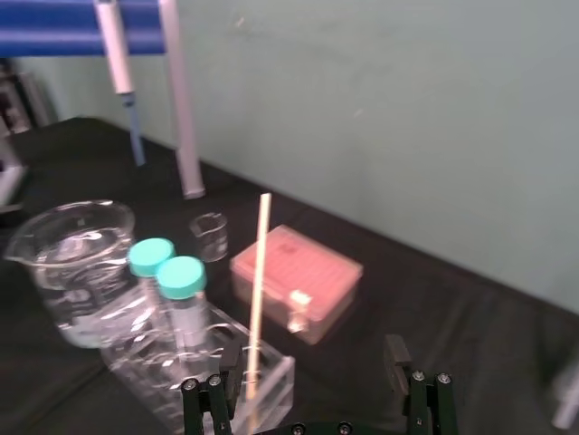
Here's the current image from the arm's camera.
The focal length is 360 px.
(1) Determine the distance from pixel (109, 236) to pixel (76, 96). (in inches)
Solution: Approx. 51.8 in.
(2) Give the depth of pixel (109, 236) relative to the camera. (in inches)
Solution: Approx. 14.1 in.
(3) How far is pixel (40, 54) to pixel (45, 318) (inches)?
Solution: Approx. 12.9 in.
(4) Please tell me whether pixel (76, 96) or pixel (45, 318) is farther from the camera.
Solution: Pixel (76, 96).
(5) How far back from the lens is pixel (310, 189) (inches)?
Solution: Approx. 36.8 in.
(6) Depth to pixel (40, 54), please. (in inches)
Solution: Approx. 17.6 in.
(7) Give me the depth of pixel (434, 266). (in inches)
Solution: Approx. 18.6 in.
